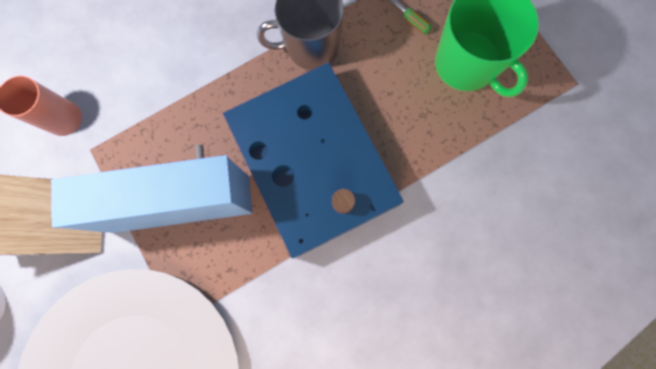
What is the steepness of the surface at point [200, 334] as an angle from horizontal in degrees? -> 12
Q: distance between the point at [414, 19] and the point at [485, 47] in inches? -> 3.9
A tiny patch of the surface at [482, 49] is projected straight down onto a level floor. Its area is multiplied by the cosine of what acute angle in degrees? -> 0
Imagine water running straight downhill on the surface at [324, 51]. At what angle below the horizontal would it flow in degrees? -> 87
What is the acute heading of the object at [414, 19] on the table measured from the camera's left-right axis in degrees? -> 44
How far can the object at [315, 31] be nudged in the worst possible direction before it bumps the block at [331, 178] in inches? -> 0.4
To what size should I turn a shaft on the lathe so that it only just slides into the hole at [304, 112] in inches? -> 0.8
